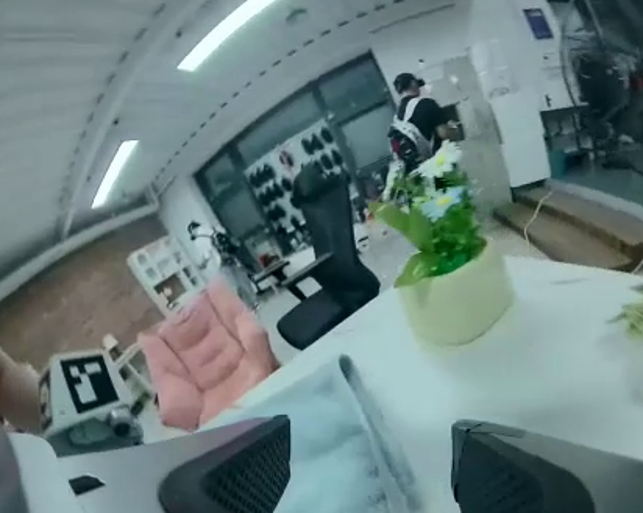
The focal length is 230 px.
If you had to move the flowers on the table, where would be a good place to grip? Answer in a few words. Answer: Around the pot, not the flowers.
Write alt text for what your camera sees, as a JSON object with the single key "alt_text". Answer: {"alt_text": "Tilted wide-angle view from a gripper over a white table with a pale cloth and a potted plant, with chairs and a person in the room behind."}
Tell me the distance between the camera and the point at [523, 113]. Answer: 182.9 cm
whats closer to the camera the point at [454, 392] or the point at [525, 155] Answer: The point at [454, 392]
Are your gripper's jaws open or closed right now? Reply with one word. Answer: Open
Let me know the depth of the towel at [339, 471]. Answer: 13.6 cm
